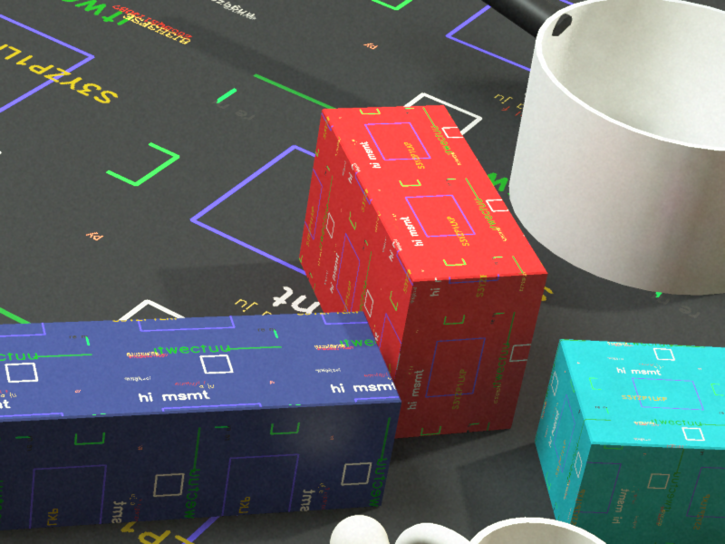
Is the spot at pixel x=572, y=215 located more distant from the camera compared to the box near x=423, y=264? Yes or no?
Yes

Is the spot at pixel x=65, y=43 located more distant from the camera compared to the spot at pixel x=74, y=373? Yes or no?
Yes

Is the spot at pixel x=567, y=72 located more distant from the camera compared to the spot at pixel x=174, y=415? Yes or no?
Yes

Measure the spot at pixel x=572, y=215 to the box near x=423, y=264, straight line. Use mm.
200 mm

